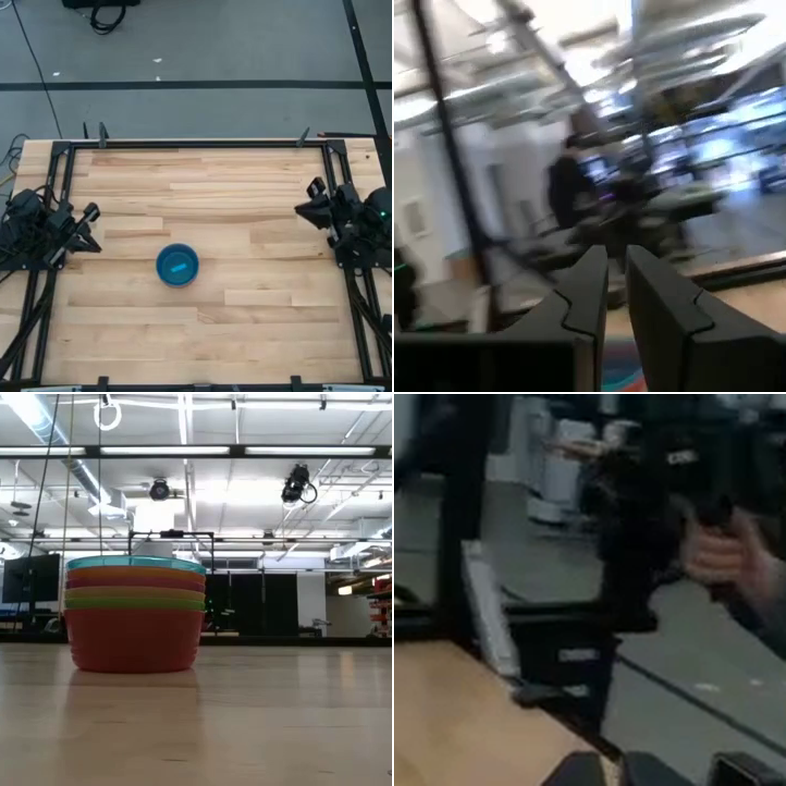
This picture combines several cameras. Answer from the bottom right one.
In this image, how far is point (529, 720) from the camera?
2.212 ft

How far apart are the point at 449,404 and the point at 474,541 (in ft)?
0.45

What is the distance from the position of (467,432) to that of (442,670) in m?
0.23

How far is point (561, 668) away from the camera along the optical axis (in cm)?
91.5

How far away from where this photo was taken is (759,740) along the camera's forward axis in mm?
2906

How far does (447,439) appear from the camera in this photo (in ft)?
2.60

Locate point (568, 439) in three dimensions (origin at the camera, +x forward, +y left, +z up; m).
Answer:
(5.595, 0.155, 1.016)

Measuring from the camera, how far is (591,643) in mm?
937

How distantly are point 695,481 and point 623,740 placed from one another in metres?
1.91

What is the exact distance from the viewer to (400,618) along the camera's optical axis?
2.801ft

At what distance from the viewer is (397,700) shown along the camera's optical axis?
0.67 m

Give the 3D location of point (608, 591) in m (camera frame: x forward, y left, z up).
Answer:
(0.968, -0.021, -0.003)

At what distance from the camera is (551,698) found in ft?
2.33

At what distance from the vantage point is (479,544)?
0.83m

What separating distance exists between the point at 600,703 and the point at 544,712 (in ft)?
0.88

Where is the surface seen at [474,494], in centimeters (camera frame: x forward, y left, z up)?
(81.5, 11.7, 9.5)
